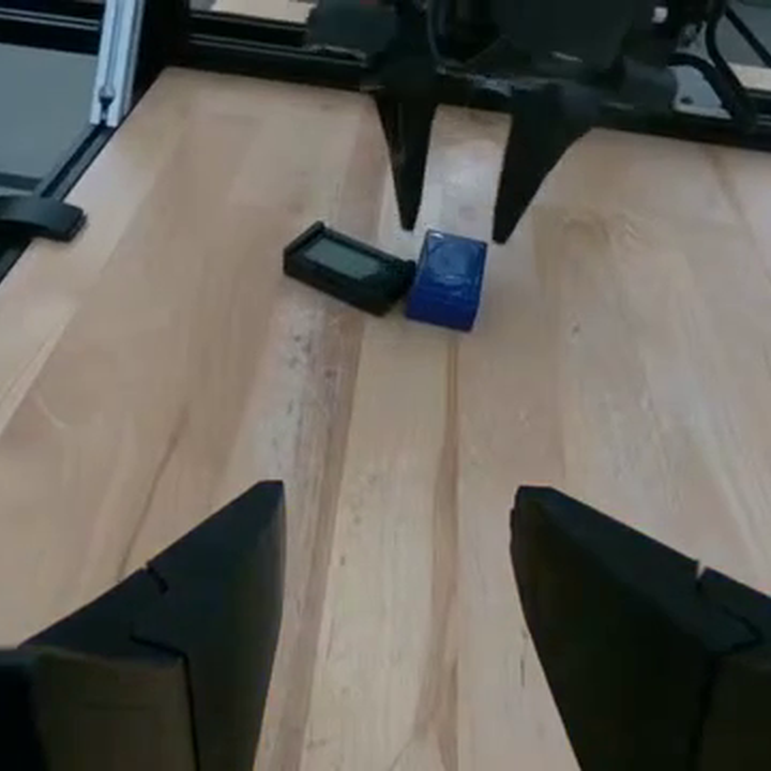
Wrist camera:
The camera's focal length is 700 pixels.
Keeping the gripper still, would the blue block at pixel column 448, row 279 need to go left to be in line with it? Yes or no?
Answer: Yes.
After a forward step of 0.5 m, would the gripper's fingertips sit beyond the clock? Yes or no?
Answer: Yes.
